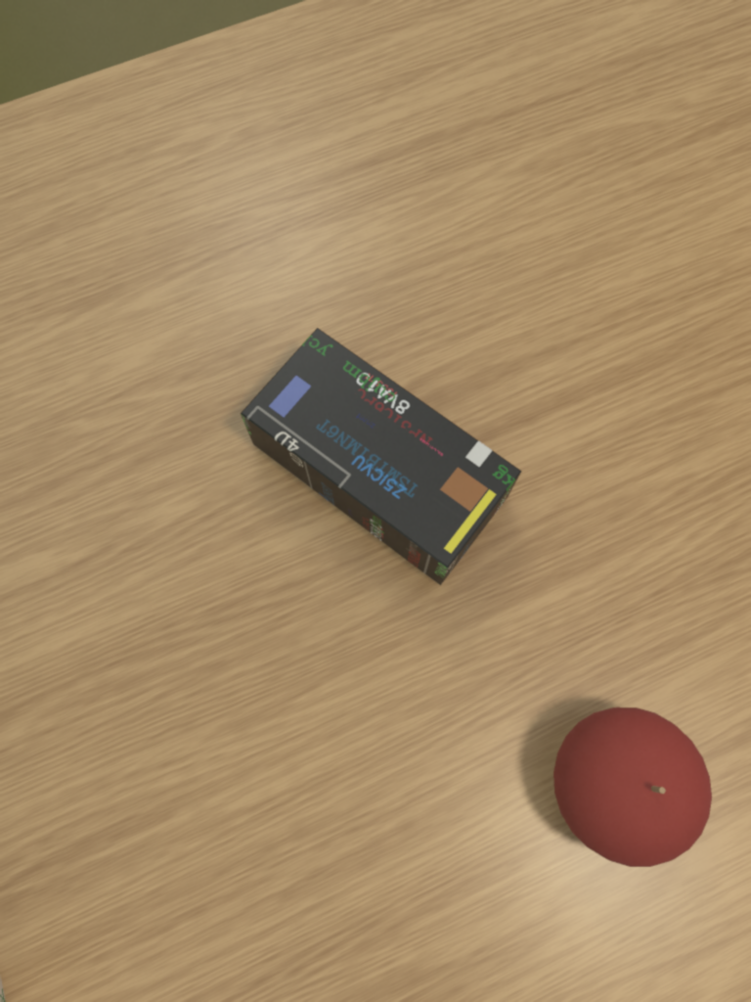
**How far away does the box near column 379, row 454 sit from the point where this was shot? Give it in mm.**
396

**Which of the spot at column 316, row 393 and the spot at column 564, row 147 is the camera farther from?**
spot at column 564, row 147

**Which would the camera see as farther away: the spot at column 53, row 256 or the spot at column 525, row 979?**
spot at column 53, row 256

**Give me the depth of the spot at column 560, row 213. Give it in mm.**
495

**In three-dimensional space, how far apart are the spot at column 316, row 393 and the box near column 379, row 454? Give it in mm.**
48

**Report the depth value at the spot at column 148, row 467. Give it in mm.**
444

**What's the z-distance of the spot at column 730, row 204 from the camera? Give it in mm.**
496

